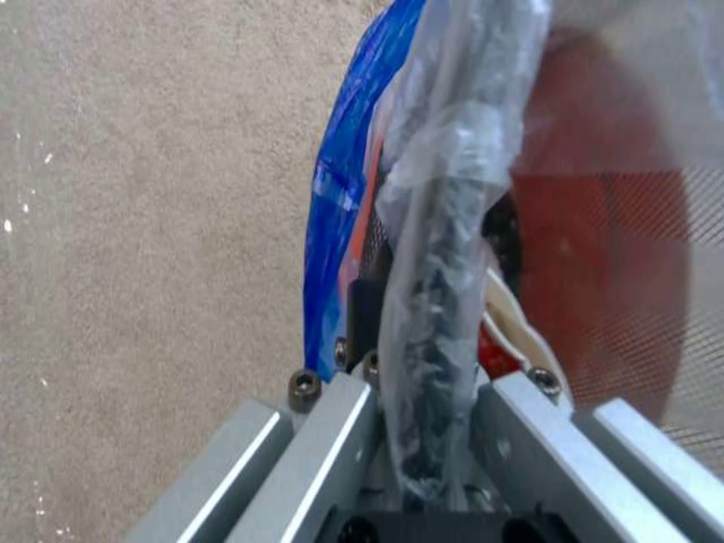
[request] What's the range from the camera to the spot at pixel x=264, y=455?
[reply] 0.080 metres
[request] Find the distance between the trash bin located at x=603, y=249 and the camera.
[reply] 0.216 metres
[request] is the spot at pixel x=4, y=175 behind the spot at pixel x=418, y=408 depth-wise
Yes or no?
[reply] yes
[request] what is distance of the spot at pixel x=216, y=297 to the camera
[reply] 0.412 metres
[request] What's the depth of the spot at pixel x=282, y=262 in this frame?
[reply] 0.444 metres
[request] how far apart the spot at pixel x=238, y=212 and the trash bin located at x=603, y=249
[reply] 0.361 metres
